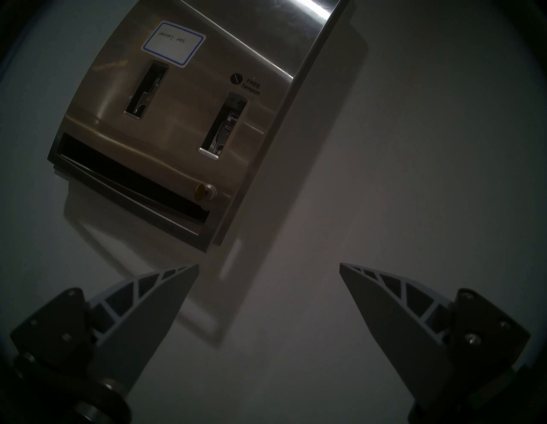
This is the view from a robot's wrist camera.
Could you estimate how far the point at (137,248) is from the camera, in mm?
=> 363
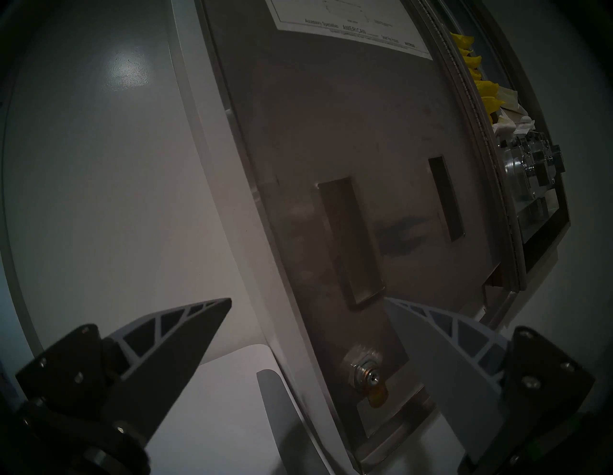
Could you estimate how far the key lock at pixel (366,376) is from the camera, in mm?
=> 144
